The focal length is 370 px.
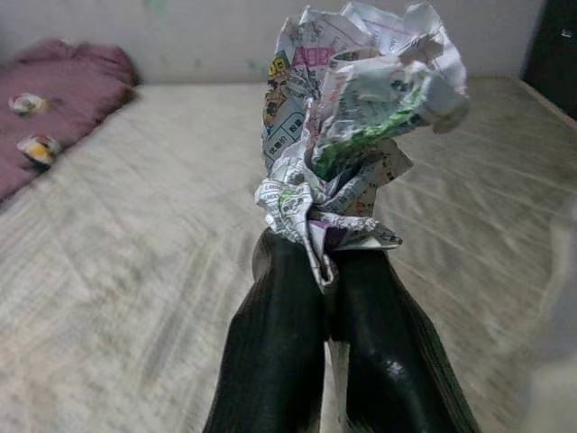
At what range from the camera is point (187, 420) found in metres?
0.39

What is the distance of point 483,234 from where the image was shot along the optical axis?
58.5cm

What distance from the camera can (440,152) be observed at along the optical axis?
795 millimetres

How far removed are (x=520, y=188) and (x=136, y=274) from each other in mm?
684

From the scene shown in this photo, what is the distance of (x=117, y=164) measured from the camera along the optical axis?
2.729 ft

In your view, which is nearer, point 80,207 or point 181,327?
point 181,327

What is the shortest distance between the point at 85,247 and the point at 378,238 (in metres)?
0.65

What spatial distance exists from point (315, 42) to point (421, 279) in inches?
18.82

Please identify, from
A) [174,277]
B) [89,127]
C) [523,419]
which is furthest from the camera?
[89,127]

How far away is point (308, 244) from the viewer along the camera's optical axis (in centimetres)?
6.9

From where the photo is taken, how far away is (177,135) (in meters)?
0.92

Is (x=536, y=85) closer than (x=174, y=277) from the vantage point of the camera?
No

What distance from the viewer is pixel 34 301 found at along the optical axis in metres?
0.53

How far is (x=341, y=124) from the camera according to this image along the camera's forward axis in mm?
76

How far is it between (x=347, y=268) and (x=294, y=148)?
0.122ft

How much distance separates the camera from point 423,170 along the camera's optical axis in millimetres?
742

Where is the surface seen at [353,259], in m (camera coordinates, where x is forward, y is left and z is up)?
(0.068, -0.012, -0.008)

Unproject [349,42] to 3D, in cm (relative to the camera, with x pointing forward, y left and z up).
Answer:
(9.6, -1.6, 4.5)

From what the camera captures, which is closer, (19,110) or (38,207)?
(38,207)

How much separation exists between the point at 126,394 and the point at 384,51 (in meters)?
0.45

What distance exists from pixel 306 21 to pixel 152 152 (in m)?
0.83

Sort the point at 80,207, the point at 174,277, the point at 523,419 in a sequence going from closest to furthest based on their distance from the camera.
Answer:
the point at 523,419, the point at 174,277, the point at 80,207

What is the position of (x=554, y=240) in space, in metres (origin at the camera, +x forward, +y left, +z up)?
(0.565, -0.413, -0.040)
